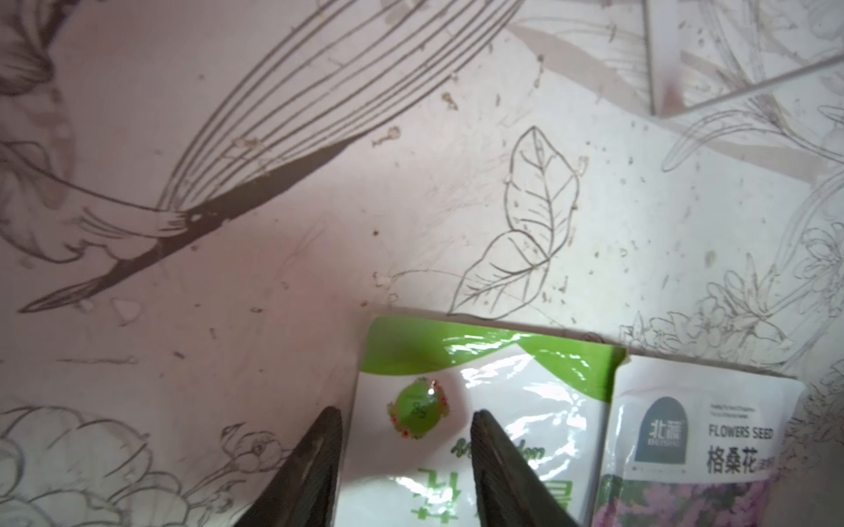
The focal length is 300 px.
Report the depth value at the green-and-white seed bag seen at x=484, y=392. Measure in cm. -> 10.2 centimetres
Align with the green-and-white seed bag seen at x=484, y=392: left or right? -> Right
